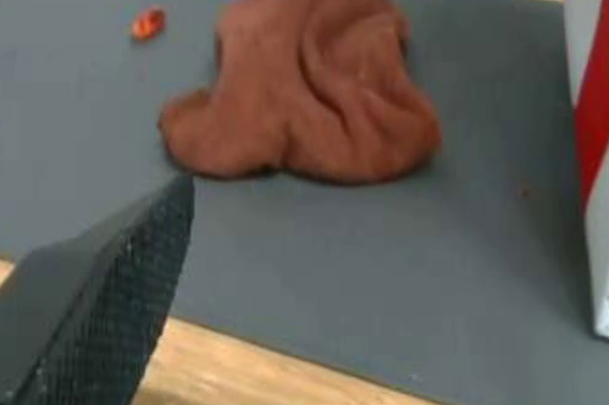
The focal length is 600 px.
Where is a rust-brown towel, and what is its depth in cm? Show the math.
Position in the image: (316, 98)
Edge pixels: (160, 131), (403, 55)
Size in pixels = √((403 − 160)² + (131 − 55)²) = 255 px
Actual size ≈ 11.8 cm
Distance from the camera = focal length × actual size / size in pixels = 600 × 11.8 / 255 = 27.8 cm
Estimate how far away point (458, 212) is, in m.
0.268
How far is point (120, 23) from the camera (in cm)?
39.8
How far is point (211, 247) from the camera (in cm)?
23.7
